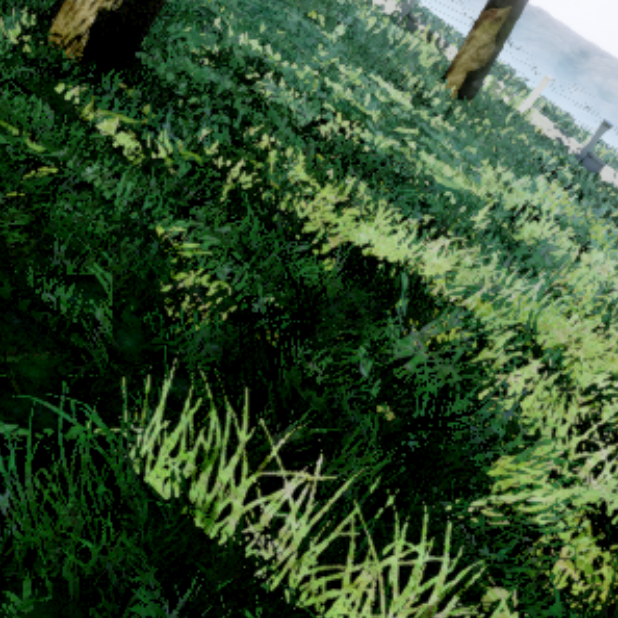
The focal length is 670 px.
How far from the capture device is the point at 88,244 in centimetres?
424

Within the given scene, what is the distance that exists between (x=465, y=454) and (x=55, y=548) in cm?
274

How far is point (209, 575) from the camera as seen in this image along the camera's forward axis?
298 cm

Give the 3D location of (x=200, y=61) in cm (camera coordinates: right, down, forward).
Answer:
(-138, -328, 893)

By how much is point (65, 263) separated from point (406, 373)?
8.80 feet

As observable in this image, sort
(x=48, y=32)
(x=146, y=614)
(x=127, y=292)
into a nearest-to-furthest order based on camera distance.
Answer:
(x=146, y=614), (x=127, y=292), (x=48, y=32)

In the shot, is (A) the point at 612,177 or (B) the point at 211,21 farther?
(A) the point at 612,177

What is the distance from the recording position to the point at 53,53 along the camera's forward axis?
6.24 m

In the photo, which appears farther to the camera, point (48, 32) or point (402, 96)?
point (402, 96)

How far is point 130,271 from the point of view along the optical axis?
14.9ft

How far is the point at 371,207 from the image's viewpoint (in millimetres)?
7649

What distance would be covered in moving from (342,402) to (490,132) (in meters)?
15.1

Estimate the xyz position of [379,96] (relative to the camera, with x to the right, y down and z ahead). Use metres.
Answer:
(1.60, -4.66, 14.41)

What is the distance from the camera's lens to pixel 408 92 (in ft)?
53.6

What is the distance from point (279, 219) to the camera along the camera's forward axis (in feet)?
19.8

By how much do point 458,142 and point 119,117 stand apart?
11.0 metres

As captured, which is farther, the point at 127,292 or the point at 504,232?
the point at 504,232

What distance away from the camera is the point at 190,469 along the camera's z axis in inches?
128

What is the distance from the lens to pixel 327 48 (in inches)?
592

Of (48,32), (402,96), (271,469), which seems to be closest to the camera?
(271,469)

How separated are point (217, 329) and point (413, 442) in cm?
155

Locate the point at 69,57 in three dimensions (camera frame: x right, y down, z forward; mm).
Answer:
(-2258, -2428, 6639)

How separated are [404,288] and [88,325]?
9.93 ft
